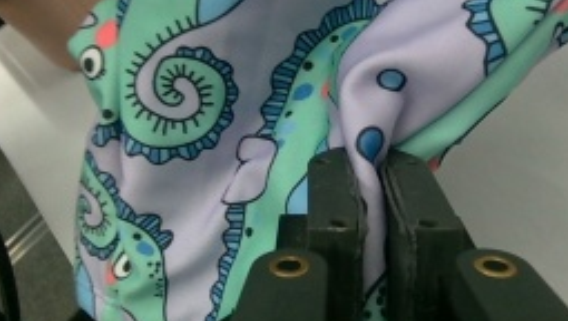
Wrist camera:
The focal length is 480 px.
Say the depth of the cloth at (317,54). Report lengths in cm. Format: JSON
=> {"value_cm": 13.6}
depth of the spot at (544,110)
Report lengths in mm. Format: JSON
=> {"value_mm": 187}
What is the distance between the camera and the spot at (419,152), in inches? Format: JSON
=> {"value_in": 4.2}
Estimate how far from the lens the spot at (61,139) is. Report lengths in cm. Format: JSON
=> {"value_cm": 31.6}
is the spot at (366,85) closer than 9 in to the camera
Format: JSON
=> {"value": true}
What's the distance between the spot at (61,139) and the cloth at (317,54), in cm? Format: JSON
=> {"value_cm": 23.5}
